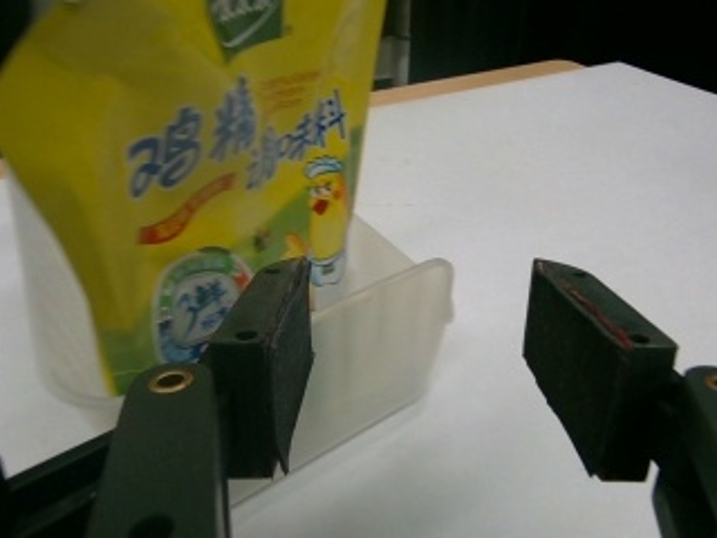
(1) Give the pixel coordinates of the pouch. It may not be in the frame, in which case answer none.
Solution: (202, 178)
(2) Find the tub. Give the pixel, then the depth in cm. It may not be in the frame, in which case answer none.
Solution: (382, 337), 17.2 cm
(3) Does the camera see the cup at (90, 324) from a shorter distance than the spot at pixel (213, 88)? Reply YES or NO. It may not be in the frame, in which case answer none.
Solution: none
